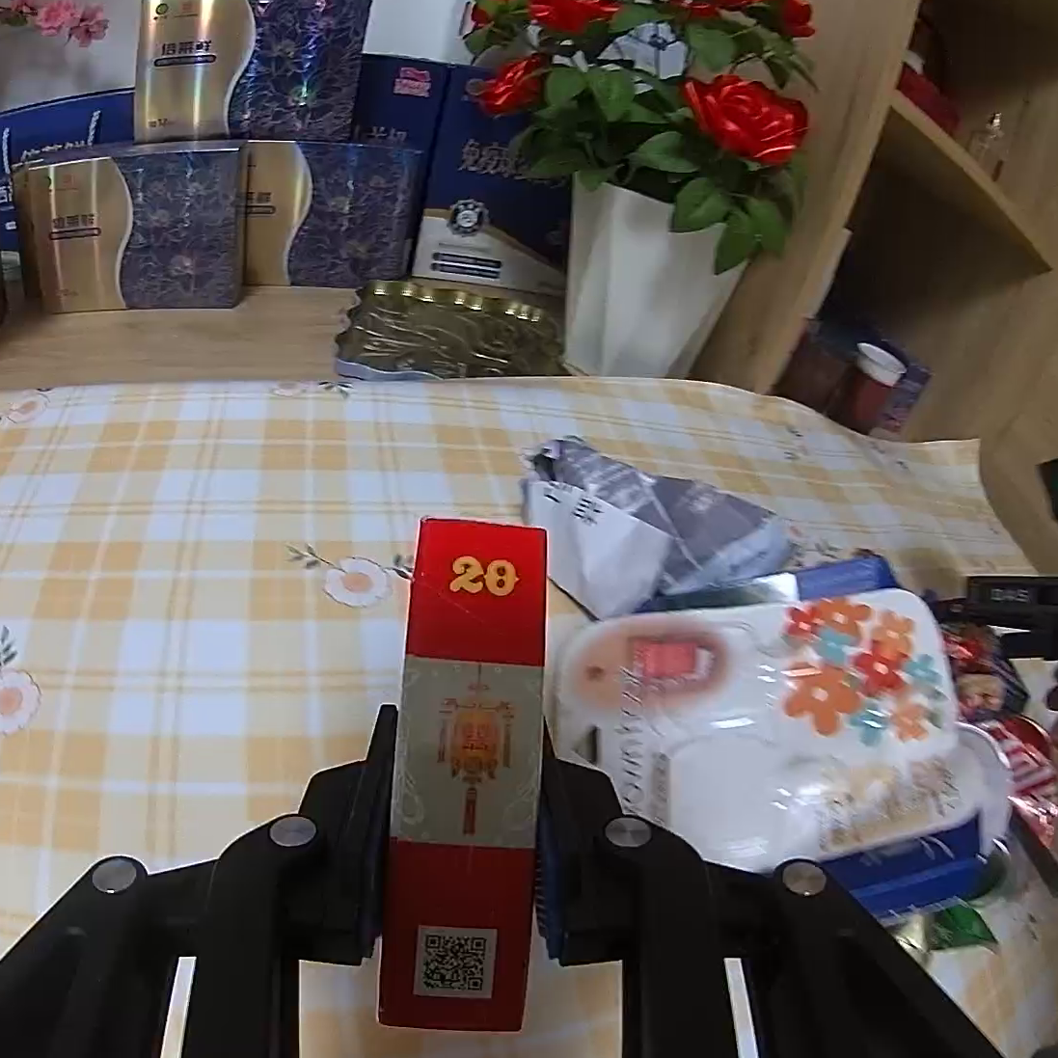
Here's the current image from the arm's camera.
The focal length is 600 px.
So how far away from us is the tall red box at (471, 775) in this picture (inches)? Maybe 3.4 in.
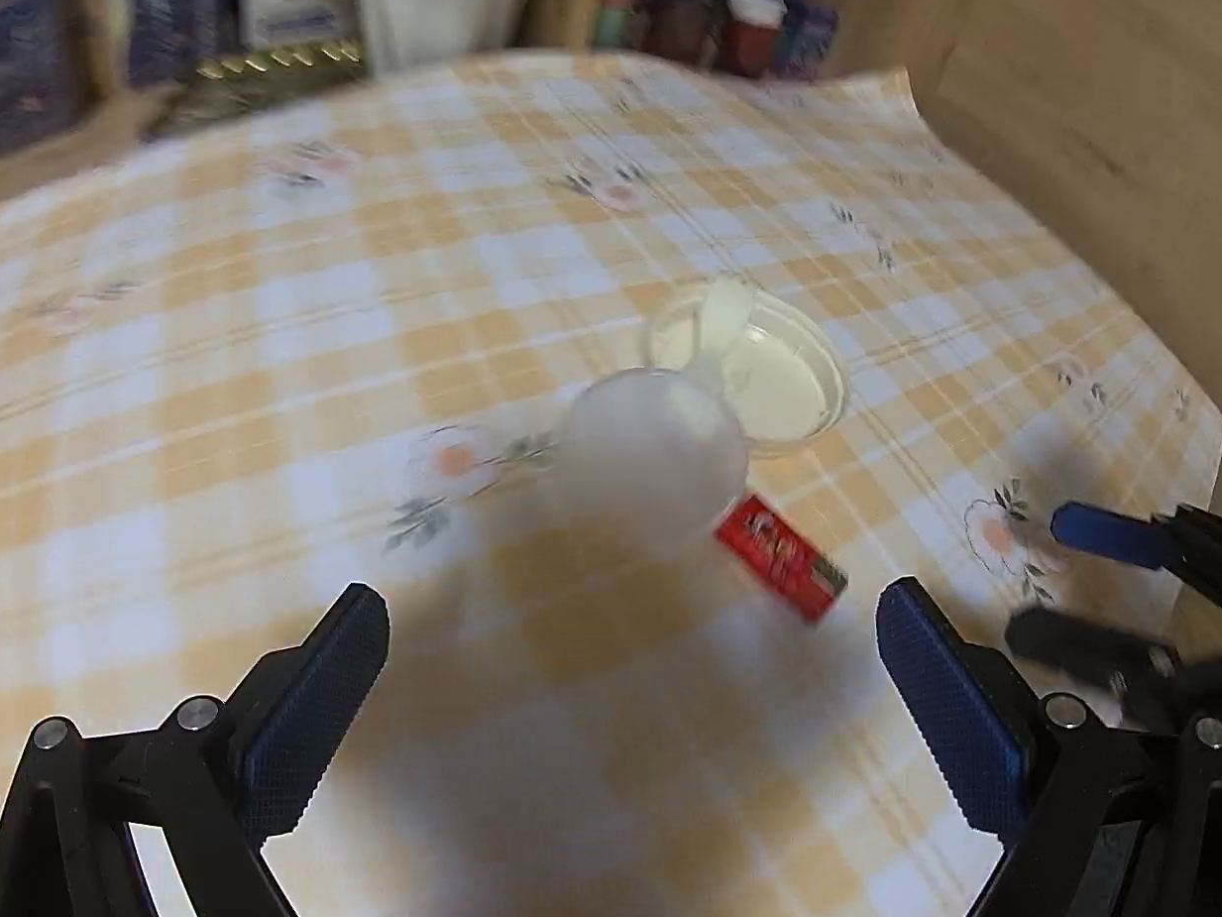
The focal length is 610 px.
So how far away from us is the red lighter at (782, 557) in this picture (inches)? Maybe 7.7 in.
